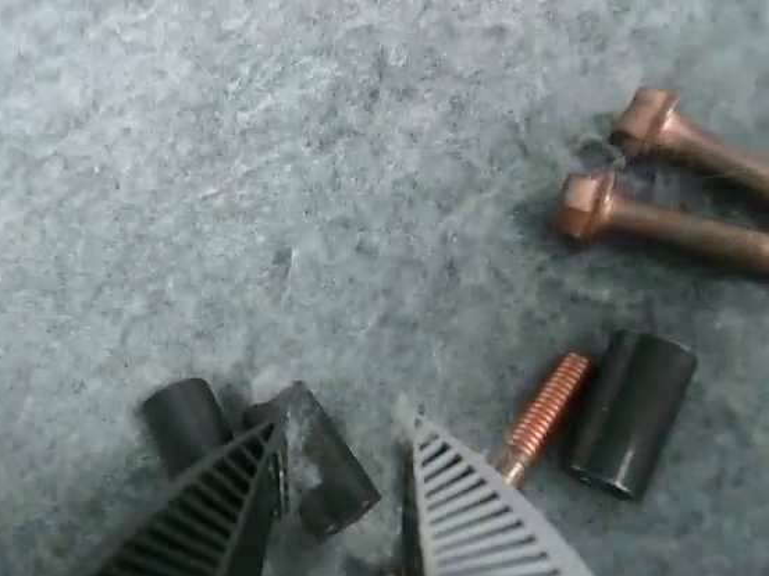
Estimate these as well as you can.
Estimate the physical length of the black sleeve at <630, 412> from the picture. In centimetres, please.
Approx. 3.4 cm
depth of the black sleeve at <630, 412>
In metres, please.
Approx. 0.130 m
